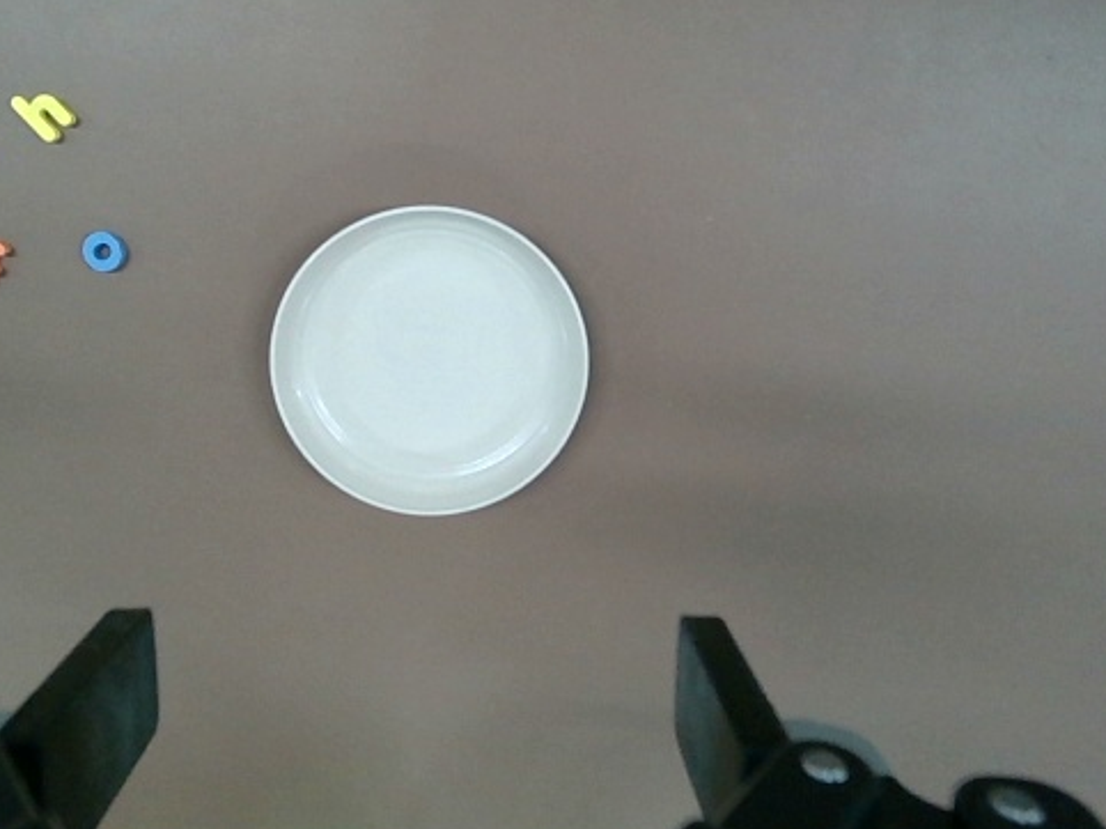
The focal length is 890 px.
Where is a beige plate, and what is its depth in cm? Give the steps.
Position in the image: (432, 359)
Opposite edges: (269, 361), (590, 361)
Span in pixels = 590 − 269 = 321 px
Physical span ≈ 20.1 cm
Depth = focal length × physical span / span in pixels = 890 × 20.1 / 321 = 55.7 cm
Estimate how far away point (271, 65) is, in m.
0.55
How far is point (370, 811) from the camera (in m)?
0.64
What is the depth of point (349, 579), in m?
0.61
